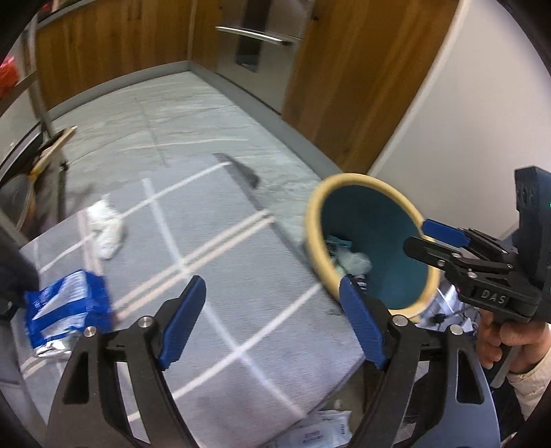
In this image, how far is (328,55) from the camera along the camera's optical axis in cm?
44.7

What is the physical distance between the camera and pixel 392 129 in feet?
1.42

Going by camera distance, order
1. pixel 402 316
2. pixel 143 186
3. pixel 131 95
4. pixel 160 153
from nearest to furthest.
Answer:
1. pixel 402 316
2. pixel 143 186
3. pixel 160 153
4. pixel 131 95

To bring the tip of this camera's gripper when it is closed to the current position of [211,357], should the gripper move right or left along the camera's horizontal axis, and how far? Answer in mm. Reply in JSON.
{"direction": "left", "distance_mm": 67}

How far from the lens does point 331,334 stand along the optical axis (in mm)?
229

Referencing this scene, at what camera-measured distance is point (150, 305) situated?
0.21m

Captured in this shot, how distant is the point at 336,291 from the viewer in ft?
0.76

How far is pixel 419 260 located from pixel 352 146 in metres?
0.51

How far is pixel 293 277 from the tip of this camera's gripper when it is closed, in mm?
138

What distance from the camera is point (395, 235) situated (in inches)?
15.37

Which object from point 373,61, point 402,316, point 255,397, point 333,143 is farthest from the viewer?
point 333,143

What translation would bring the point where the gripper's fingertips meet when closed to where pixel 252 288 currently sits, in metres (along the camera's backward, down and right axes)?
(-0.116, 0.040, -0.025)

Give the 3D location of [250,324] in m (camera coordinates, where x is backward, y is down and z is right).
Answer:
(-0.222, 0.112, -0.025)

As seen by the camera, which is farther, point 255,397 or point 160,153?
point 160,153

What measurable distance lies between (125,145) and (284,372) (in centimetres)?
89.9

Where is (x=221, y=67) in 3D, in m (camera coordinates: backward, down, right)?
(-0.876, -0.847, -0.276)

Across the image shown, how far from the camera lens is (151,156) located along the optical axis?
0.64 metres

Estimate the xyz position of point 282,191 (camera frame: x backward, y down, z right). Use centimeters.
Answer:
(-66.4, -10.9, 3.0)

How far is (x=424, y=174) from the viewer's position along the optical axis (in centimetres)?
32.9

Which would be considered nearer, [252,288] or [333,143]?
[252,288]

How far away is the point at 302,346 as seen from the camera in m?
0.22

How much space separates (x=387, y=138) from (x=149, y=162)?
0.75 m

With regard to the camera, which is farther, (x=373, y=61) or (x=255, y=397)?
(x=373, y=61)

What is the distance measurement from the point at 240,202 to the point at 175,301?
0.23 meters

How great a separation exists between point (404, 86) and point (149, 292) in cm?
62.8

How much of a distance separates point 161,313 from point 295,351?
0.614 ft

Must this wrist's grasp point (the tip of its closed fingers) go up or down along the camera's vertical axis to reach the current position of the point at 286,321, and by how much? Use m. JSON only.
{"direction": "down", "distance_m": 0.076}
